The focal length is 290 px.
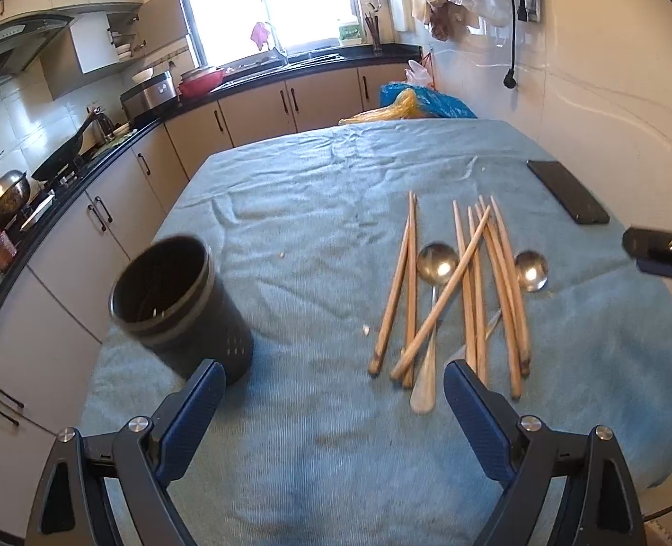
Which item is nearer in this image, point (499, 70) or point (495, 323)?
point (495, 323)

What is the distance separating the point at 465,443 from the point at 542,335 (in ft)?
0.375

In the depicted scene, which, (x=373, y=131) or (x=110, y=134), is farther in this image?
(x=110, y=134)

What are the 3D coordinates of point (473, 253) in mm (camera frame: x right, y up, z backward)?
(134, 20, -261)

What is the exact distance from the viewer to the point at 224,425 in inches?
7.28

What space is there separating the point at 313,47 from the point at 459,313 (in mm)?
2075

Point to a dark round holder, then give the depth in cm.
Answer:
(182, 310), 15.2 cm

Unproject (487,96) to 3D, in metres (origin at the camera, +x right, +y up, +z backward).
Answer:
(0.489, 0.575, -0.723)

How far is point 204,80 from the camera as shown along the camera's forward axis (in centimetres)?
135.2

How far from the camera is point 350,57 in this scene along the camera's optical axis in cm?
124.5

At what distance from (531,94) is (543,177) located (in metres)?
0.382

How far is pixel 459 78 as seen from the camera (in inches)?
33.77

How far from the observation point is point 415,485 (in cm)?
13.9

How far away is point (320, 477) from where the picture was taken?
0.500ft

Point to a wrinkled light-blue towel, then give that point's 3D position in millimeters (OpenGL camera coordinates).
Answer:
[298, 191], at (-53, 116, -400)

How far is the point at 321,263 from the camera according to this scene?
29.2cm

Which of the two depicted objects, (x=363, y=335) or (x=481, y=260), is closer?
(x=363, y=335)

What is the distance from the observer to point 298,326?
24.3 centimetres

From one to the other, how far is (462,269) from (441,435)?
0.143m
